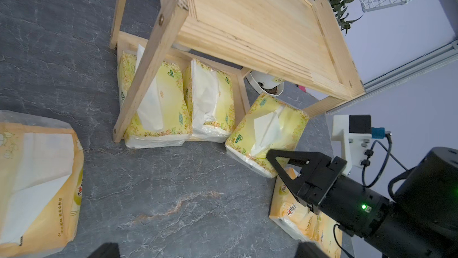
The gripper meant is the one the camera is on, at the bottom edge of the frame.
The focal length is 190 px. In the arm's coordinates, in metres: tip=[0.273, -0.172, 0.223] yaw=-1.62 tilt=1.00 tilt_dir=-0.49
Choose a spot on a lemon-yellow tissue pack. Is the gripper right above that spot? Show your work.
Lemon-yellow tissue pack: pixel (267, 125)
Spot straight below the gripper: (118, 238)
Gap right in the picture: about 0.184 m
Gap up in the picture: about 0.162 m
Picture right, in the arm's axes = (cos(yaw), sin(yaw)) = (cos(-1.62), sin(-1.62)) = (-0.049, -0.999)
Picture up, in the arm's axes = (-sin(yaw), cos(yaw)) = (0.999, -0.049)
Move = gap right * picture right + gap up * picture up = 0.184 * (-0.049, -0.999) + 0.162 * (0.999, -0.049) = (0.153, -0.192) m
New position = tip + move = (0.273, -0.172) + (0.153, -0.192) = (0.426, -0.364) m
Distance to move = sqrt(0.153^2 + (-0.192)^2) = 0.246 m
Lined up (within 0.02 m)? 0.246 >= 0.02, so no
